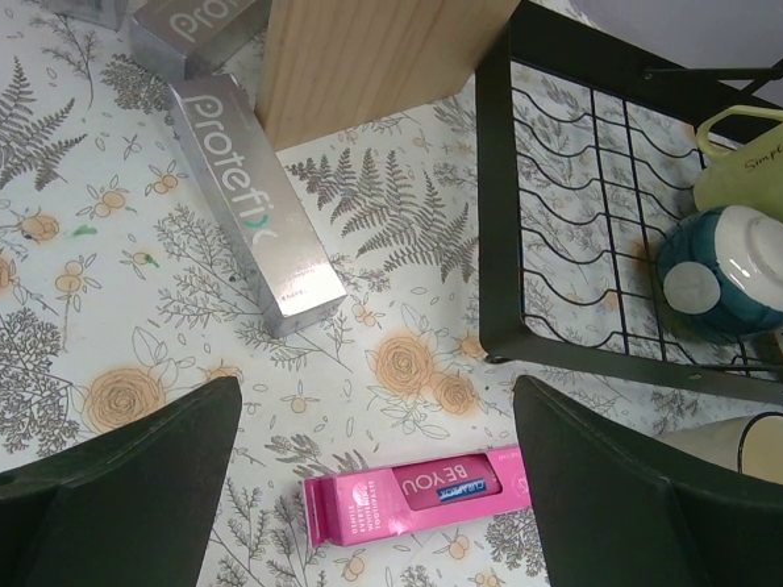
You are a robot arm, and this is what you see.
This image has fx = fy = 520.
How far sideways must you move the gripper to be aligned with the pink Curaprox toothpaste box at (354,507)?
Left by 1.2 centimeters
Give me the fingertip distance to the silver toothpaste box at (257,209).
Roughly 19.5 centimeters
Measured only along the gripper's pointing direction, how far away from the fingertips is the pink Curaprox toothpaste box at (354,507)?
Roughly 2.0 centimeters
